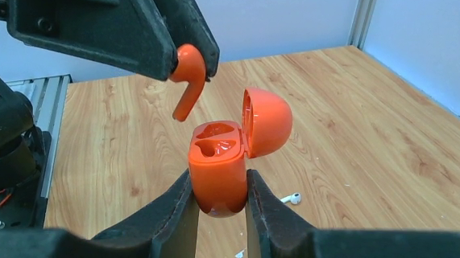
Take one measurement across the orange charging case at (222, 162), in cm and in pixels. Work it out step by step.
Physical size ≈ 4.8 cm
Edges: (197, 202), (268, 91)
Size in the image = sqrt((268 - 197)^2 + (202 - 91)^2) = 132 px
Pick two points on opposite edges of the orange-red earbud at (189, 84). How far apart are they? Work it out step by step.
Physical size ≈ 1.4 cm
Edges: (169, 78), (203, 88)
Size in the image = sqrt((203 - 169)^2 + (88 - 78)^2) = 35 px
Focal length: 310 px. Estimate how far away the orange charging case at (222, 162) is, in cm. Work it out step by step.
Depth = focal length * physical size / size in the image = 310 * 4.8 / 132 = 11.3 cm
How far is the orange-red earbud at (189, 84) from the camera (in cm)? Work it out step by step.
Depth = focal length * physical size / size in the image = 310 * 1.4 / 35 = 12.4 cm
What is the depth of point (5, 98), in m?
0.37
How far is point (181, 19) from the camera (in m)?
0.13
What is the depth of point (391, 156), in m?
0.51
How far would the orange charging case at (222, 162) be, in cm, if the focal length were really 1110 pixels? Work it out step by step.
Depth = focal length * physical size / size in the image = 1110 * 4.8 / 132 = 40.4 cm
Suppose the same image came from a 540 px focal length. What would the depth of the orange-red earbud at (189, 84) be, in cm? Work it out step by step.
Depth = focal length * physical size / size in the image = 540 * 1.4 / 35 = 21.6 cm
